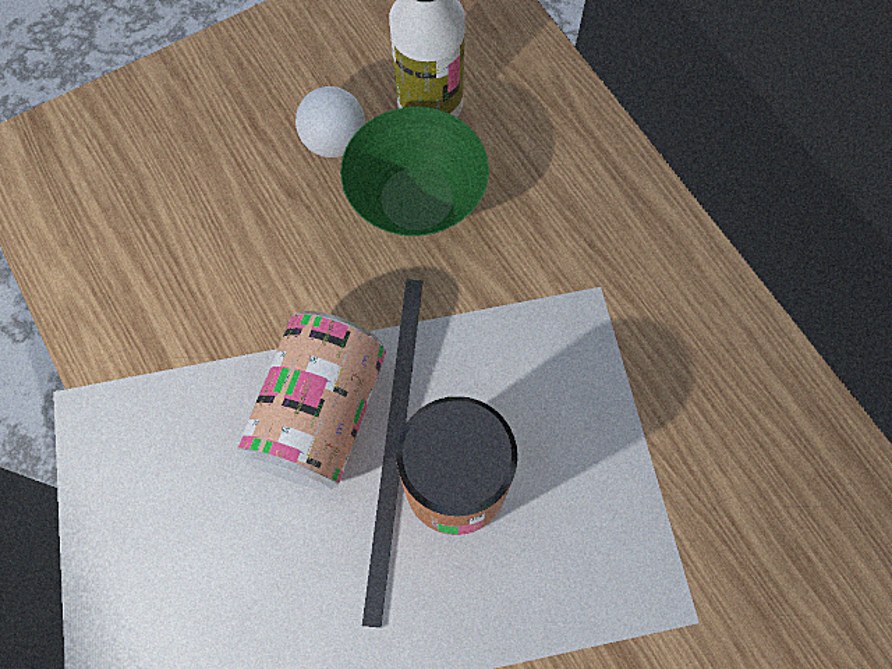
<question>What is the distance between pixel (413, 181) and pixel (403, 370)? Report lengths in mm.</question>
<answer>163</answer>
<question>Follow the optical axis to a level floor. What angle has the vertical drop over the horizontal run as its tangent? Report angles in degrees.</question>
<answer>70</answer>
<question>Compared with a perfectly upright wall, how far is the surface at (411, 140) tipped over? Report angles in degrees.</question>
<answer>33</answer>
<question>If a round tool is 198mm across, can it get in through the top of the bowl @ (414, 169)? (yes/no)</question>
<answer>No.</answer>
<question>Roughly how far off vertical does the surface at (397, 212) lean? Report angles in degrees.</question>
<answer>89</answer>
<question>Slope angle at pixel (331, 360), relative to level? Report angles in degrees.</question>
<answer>16</answer>
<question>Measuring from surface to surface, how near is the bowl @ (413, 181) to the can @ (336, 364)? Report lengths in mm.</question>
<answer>81</answer>
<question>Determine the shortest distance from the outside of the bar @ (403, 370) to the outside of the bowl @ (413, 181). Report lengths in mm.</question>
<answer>36</answer>
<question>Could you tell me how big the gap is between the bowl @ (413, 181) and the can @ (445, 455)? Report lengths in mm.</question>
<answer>142</answer>
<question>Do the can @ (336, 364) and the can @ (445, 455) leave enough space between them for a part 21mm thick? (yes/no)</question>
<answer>Yes.</answer>
